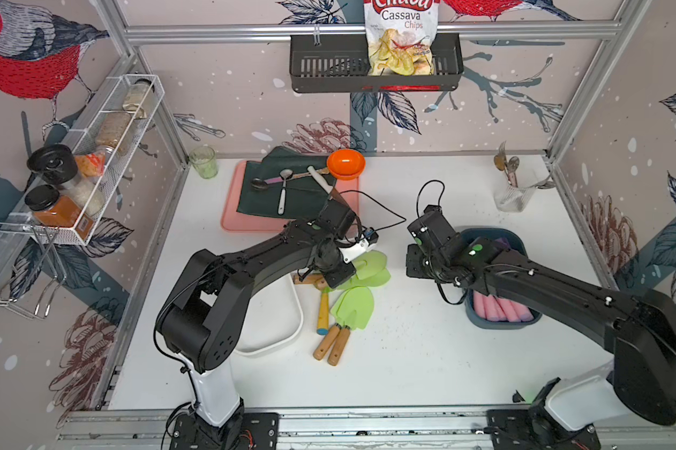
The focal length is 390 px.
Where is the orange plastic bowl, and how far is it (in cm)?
(344, 163), 117.1 cm
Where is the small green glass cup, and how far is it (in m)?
(204, 157), 1.179 m
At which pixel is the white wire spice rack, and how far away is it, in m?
(67, 204), 0.635 m
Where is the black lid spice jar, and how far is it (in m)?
(59, 164), 0.630 m
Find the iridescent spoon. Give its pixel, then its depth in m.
(258, 183), 1.144 m
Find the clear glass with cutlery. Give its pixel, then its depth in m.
(509, 197), 1.042 m
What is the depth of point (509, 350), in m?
0.848
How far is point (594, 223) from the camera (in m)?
1.089
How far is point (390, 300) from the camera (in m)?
0.926
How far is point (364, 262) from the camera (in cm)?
95.2
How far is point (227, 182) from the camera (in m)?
1.170
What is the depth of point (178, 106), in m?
1.141
